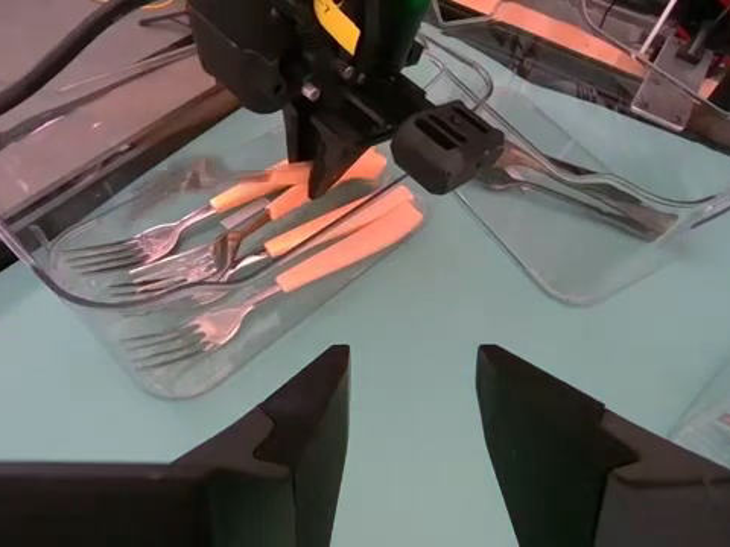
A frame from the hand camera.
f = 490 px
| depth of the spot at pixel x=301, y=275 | 308 millimeters |
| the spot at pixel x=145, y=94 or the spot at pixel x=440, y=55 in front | The spot at pixel x=145, y=94 |
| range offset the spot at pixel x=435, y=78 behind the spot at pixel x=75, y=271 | 159 millimeters |
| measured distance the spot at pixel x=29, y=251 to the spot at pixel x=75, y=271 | 30 millimeters |
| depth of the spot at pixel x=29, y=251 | 297 millimeters |
